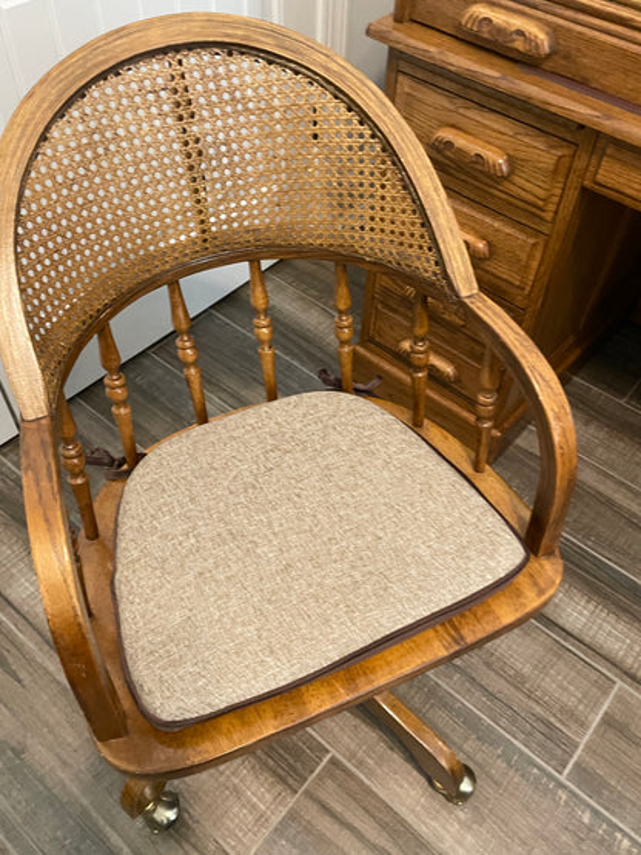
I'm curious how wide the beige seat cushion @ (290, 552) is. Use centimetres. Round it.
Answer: 40 centimetres
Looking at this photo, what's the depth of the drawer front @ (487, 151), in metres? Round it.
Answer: 1.50 metres
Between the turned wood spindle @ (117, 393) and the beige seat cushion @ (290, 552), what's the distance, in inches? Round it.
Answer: 11 inches
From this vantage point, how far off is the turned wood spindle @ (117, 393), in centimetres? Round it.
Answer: 131 centimetres
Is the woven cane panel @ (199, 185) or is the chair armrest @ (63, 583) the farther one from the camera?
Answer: the woven cane panel
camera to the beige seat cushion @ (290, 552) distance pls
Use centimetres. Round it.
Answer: 122 centimetres
